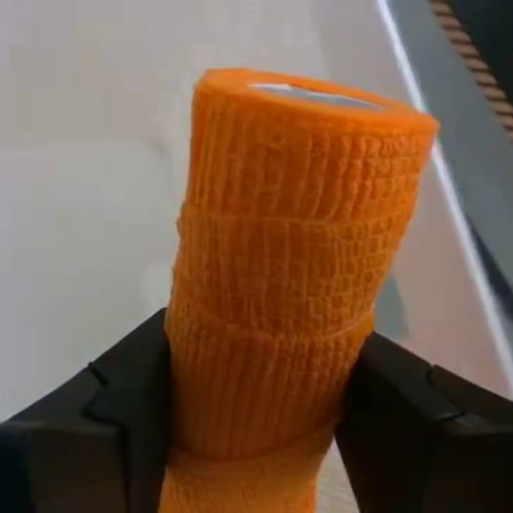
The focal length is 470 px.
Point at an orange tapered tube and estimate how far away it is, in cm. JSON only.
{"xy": [289, 227], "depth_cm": 7.0}
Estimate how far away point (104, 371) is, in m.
0.07
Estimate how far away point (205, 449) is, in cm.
8.8
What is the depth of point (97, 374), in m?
0.07
